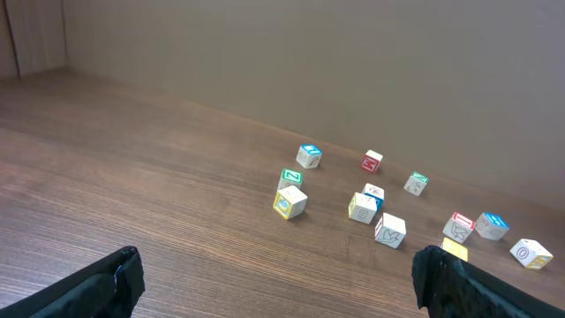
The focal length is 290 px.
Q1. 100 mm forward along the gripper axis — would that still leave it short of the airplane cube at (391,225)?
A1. Yes

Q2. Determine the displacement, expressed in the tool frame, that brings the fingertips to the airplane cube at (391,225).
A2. Right by 14.2 cm, then down by 17.0 cm, then forward by 22.8 cm

